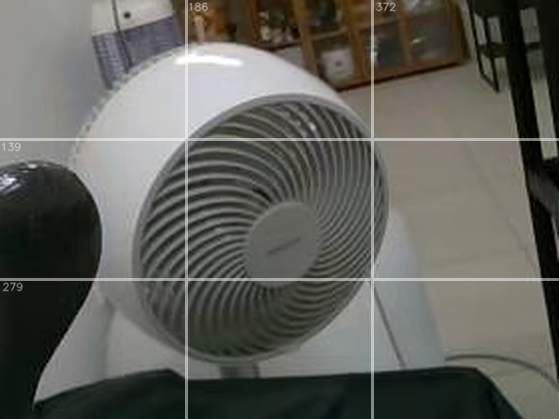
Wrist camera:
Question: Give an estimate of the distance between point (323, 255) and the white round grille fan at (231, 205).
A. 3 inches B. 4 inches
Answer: B. 4 inches

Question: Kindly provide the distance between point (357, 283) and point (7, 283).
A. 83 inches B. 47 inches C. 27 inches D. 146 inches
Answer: C. 27 inches

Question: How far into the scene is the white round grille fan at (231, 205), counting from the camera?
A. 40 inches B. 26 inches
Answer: B. 26 inches

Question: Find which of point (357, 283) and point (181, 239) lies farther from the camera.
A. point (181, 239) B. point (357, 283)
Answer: B. point (357, 283)

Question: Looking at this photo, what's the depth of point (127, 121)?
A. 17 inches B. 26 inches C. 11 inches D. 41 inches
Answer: B. 26 inches

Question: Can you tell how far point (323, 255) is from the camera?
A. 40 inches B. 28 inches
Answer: B. 28 inches

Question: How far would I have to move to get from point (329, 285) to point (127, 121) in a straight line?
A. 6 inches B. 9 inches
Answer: B. 9 inches

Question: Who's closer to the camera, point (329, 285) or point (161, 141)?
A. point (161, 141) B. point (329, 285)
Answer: A. point (161, 141)

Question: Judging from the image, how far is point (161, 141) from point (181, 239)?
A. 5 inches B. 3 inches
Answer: B. 3 inches

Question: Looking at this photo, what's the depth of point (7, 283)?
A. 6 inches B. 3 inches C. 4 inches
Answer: B. 3 inches

